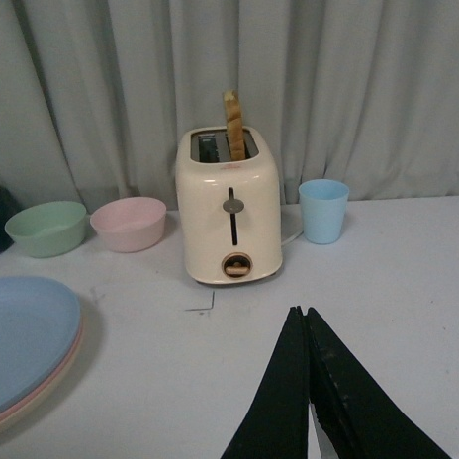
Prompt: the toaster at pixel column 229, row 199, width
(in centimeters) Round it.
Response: Around 12 centimeters

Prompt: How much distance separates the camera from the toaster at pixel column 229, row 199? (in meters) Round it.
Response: Around 0.46 meters

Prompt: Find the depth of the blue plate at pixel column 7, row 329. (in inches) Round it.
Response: Around 18 inches

